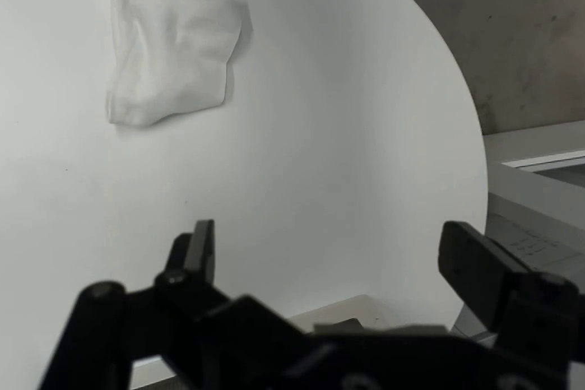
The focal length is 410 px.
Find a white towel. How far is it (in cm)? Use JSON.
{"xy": [176, 24], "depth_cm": 49.8}
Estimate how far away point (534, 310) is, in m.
0.097
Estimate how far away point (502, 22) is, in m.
1.274
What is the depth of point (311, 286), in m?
0.629
